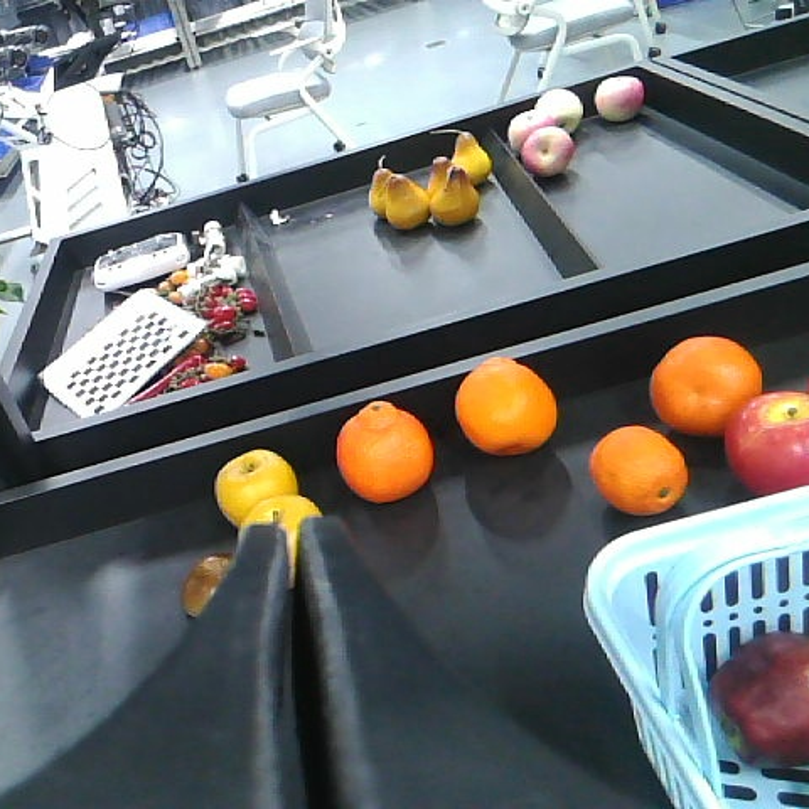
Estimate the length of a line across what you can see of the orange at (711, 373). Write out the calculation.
Physical size ≈ 9.3 cm
Edges: (666, 423), (739, 344)
Size in pixels = √((739 − 666)² + (423 − 344)²) = 108 px
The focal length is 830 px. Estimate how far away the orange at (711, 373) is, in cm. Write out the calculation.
Depth = focal length × physical size ÷ size in pixels = 830 × 9.3 ÷ 108 = 71.5 cm
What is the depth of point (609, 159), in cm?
136.3
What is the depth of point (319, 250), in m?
1.369
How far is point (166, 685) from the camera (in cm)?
7.8
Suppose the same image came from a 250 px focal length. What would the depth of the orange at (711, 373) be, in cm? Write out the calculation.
Depth = focal length × physical size ÷ size in pixels = 250 × 9.3 ÷ 108 = 21.5 cm
